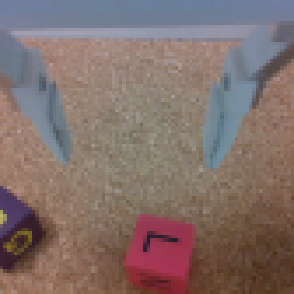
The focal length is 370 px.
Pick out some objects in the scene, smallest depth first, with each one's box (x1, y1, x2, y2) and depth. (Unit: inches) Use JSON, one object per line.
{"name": "red cube", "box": [126, 214, 196, 294], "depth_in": 8.2}
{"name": "purple cube", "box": [0, 186, 42, 270], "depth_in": 8.9}

